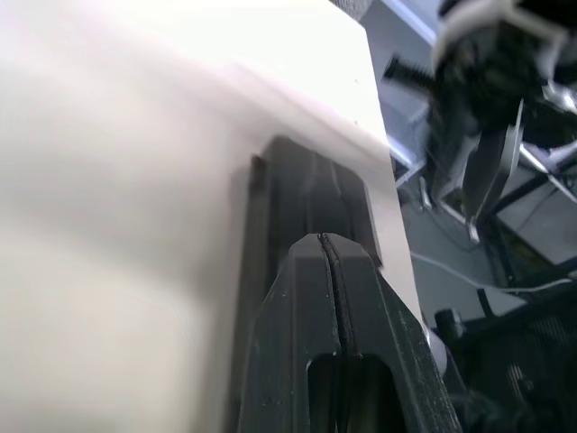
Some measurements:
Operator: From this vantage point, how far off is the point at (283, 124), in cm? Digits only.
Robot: 29.4
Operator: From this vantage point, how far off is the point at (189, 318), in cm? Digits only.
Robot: 15.4
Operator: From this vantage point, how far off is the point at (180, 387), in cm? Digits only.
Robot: 13.6
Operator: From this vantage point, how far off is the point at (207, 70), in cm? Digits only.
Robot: 27.0
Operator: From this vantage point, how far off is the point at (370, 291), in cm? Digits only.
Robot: 6.8
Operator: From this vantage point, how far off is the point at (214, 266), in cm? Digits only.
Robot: 17.6
